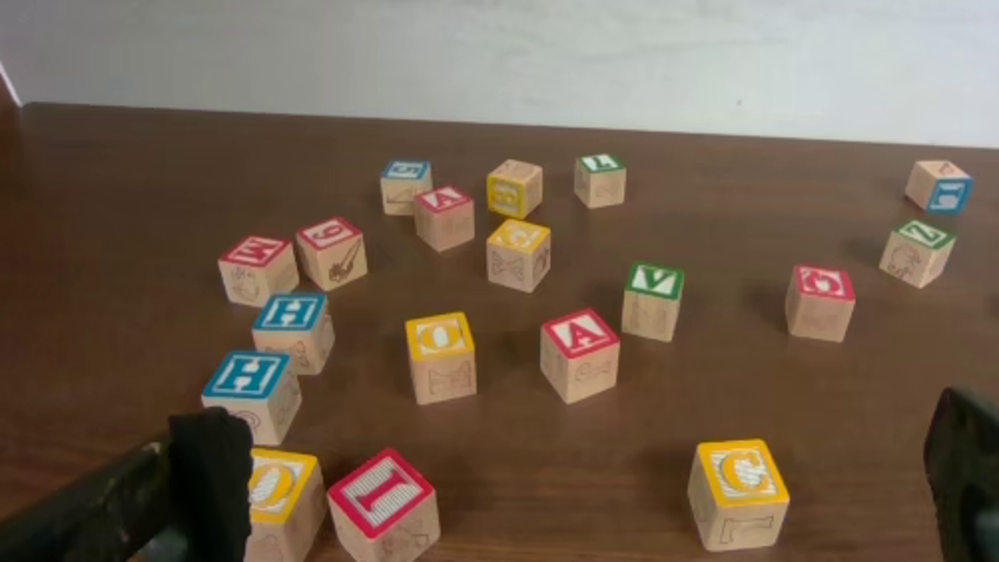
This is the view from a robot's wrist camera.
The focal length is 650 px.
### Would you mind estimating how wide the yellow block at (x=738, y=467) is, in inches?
1.1 inches, roughly.

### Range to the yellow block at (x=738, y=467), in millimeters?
Roughly 261 millimeters from the viewpoint.

